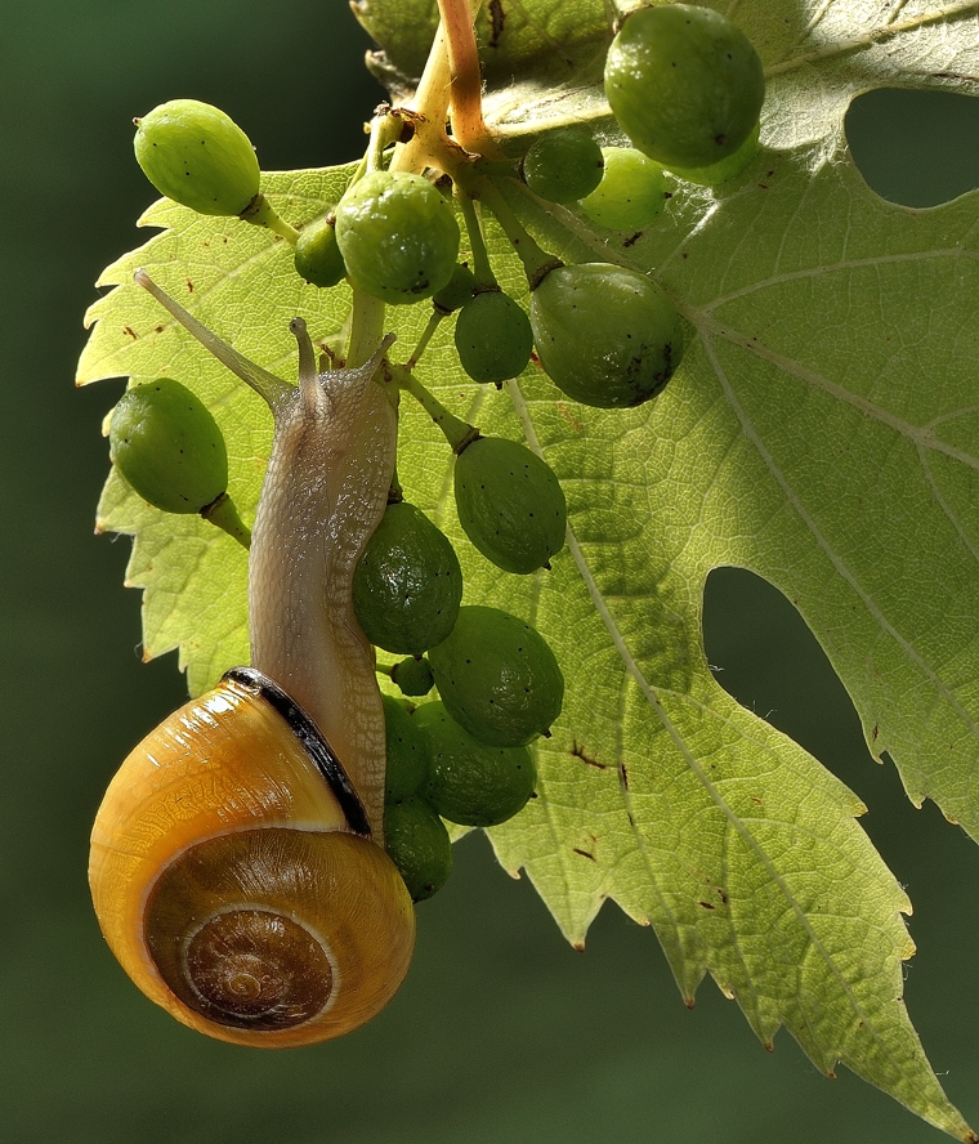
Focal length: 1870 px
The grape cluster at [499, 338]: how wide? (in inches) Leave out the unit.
1.4
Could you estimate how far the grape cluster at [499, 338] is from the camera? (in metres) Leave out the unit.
0.116
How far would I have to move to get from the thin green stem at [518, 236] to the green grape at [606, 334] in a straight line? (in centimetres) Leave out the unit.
1.0
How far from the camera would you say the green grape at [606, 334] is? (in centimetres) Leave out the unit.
11.2
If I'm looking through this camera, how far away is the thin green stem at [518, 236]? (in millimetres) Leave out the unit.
117
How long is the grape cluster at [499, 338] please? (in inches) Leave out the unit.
2.3
